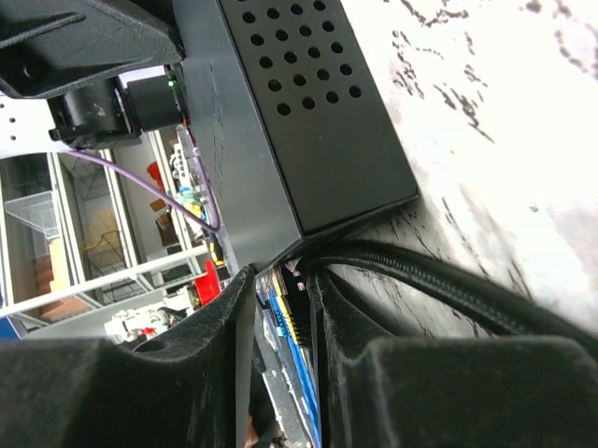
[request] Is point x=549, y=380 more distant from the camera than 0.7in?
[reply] yes
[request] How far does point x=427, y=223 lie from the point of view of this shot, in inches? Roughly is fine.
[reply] About 3in.
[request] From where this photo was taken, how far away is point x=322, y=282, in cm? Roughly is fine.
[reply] Its depth is about 12cm.
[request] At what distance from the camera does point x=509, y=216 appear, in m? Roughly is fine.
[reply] I'd estimate 0.05m.
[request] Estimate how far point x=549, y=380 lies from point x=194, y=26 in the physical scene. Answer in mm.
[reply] Straight line: 120mm.
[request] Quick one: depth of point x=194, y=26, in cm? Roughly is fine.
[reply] About 11cm.
